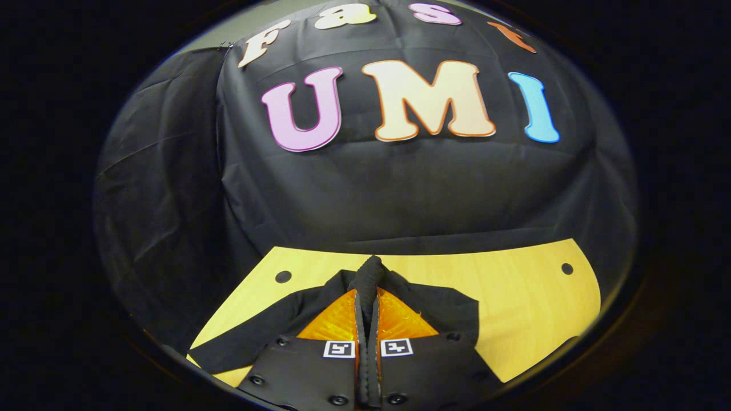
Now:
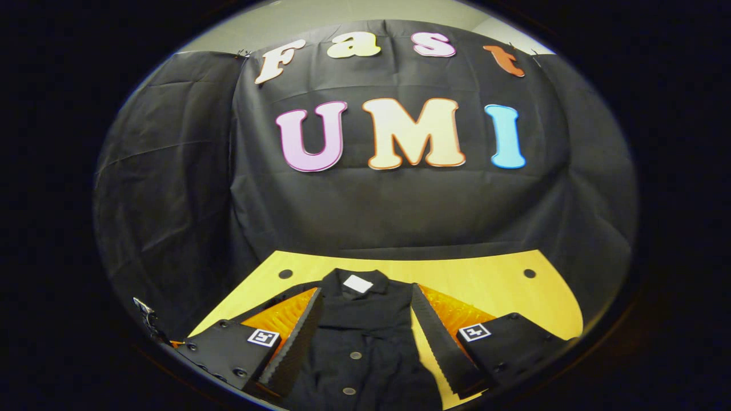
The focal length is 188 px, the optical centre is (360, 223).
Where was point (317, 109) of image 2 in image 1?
[307, 79]
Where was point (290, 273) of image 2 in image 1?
[288, 275]
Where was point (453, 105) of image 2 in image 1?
[473, 68]
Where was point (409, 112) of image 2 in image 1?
[421, 74]
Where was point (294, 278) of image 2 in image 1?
[292, 282]
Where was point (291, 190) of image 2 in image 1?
[286, 175]
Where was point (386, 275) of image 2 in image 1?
[403, 275]
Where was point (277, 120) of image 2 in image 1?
[263, 98]
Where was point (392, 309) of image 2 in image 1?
hidden
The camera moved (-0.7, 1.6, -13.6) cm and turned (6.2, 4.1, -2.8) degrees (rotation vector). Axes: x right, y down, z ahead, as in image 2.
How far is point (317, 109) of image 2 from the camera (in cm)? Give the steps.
Match in image 1: (307, 79)
Lens distortion: too large to triangulate
Depth by eye ≈ 58.1 cm
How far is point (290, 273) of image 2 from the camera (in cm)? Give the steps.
Match in image 1: (288, 275)
Lens distortion: too large to triangulate
Depth by eye ≈ 58.8 cm
